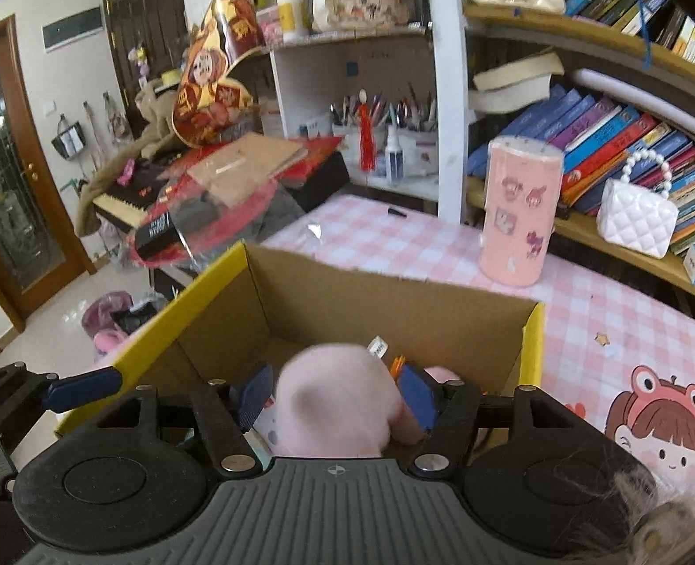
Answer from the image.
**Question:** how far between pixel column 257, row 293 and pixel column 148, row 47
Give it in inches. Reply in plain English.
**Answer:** Estimated: 72.4 inches.

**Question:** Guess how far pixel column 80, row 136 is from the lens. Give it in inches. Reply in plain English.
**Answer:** That's 58.8 inches.

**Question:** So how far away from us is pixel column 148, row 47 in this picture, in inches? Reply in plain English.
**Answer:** Around 46.7 inches.

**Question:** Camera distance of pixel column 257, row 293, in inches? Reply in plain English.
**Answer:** I'd estimate 11.6 inches.

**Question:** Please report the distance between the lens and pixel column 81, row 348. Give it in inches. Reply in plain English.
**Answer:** Approximately 53.2 inches.

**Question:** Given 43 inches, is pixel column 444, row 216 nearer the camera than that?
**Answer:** yes

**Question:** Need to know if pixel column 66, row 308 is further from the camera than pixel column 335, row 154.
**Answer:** yes

